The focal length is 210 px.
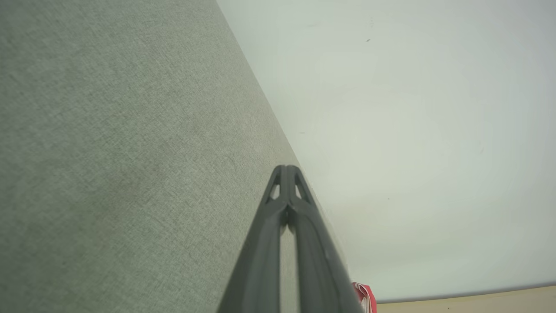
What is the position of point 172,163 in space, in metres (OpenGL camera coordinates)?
(-0.087, 0.002, -0.170)

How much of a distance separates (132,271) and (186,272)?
4.1 centimetres

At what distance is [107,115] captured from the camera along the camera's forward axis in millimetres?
135

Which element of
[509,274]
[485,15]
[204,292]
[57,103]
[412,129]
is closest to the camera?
[57,103]

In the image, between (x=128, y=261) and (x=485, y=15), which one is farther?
(x=485, y=15)

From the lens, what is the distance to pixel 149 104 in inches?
6.49

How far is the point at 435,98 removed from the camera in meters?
0.56

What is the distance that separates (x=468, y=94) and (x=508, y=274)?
3.287ft

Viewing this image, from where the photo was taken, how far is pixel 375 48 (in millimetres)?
515

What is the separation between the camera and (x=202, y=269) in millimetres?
173

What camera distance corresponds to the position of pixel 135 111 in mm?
153

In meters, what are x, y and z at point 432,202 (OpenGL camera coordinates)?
(0.575, -0.141, -0.770)

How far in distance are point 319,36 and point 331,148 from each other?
0.32 m

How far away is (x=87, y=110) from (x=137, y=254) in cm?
9.7

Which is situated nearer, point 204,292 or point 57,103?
point 57,103

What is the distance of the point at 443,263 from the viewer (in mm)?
965

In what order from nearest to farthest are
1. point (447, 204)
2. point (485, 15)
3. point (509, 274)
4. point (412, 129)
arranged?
point (485, 15) < point (412, 129) < point (447, 204) < point (509, 274)

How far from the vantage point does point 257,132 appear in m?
0.33

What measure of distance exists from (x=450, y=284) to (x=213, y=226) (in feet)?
4.64

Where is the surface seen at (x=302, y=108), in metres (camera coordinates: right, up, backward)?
(0.070, 0.169, -0.622)

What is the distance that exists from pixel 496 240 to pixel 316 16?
1134 millimetres

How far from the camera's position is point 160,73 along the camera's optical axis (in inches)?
7.23

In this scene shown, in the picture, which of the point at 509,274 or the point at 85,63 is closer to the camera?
the point at 85,63
